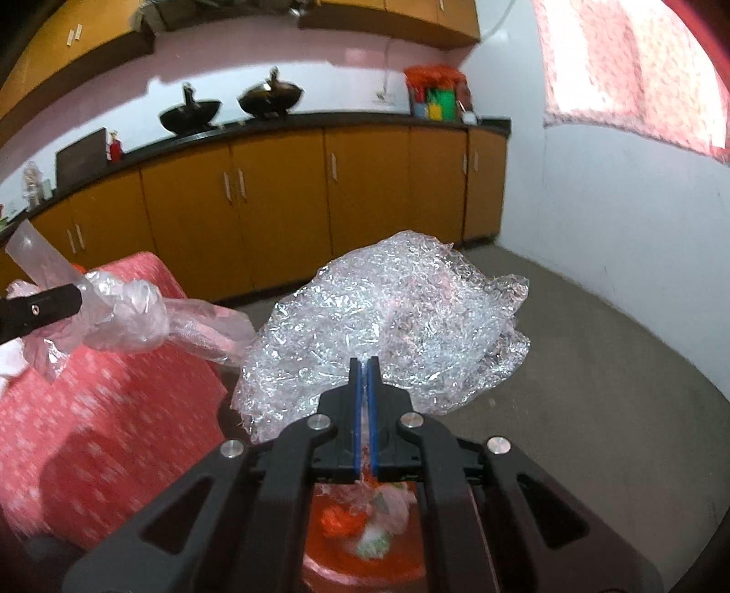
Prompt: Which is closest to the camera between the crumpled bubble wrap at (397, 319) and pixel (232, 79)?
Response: The crumpled bubble wrap at (397, 319).

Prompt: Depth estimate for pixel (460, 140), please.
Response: 49.3 inches.

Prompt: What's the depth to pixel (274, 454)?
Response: 2.5 inches.

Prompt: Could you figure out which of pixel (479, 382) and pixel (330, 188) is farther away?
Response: Pixel (330, 188).

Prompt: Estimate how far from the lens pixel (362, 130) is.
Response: 41.2 inches.

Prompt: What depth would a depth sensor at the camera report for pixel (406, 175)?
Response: 48.5 inches.

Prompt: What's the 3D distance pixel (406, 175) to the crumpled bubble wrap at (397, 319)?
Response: 49.3 inches.

